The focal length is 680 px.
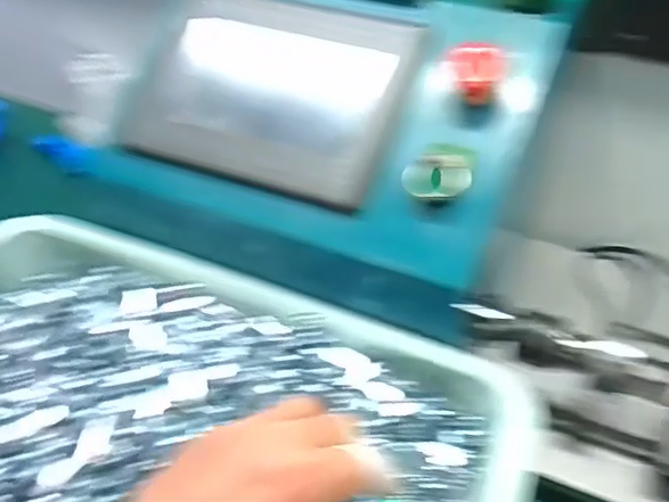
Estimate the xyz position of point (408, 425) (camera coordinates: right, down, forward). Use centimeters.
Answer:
(4.7, 11.1, 42.6)

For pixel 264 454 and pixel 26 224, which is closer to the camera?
pixel 264 454

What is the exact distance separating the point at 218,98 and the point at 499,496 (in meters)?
0.328

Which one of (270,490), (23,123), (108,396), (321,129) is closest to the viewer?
(270,490)

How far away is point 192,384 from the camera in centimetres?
42.6

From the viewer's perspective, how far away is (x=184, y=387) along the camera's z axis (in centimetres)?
42.3

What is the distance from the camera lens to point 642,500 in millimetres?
505

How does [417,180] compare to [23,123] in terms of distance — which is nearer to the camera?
[417,180]

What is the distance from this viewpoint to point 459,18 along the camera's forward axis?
0.489 m

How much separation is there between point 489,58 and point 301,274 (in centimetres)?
20.0

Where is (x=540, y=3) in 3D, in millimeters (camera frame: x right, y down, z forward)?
(144, -172, 474)

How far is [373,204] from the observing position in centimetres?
45.5

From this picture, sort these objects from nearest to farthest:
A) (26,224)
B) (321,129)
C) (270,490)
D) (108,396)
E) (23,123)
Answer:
(270,490), (108,396), (321,129), (26,224), (23,123)

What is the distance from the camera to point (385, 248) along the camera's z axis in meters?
0.454

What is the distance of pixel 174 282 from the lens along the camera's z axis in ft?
1.672

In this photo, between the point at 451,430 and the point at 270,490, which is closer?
the point at 270,490

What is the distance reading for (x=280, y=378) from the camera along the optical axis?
42.2 centimetres

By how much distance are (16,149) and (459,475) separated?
2.410 ft

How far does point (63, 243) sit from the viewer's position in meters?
0.535

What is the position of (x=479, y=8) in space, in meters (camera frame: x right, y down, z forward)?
(0.104, -0.174, 0.489)

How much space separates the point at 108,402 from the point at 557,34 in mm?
379

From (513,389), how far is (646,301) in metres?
0.282

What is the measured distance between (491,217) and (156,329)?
242mm
